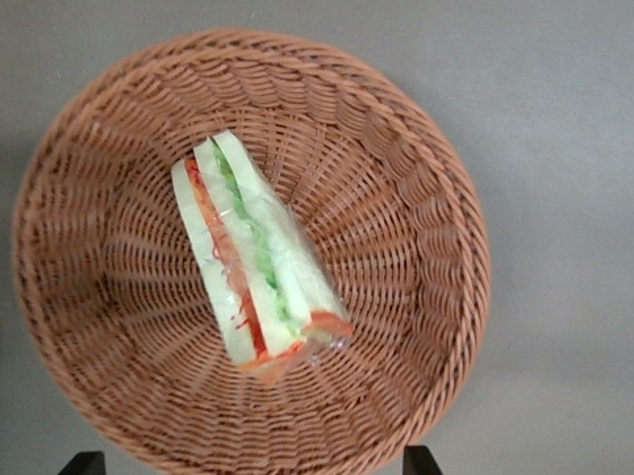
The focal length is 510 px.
Real-world size check: the pale triangular wedge sandwich seen at (249, 251) or the round reddish-brown wicker basket seen at (432, 221), which is smaller?
the pale triangular wedge sandwich
The round reddish-brown wicker basket seen at (432, 221) is the destination. Which way should the pale triangular wedge sandwich seen at (249, 251) be pushed: left or right?
right
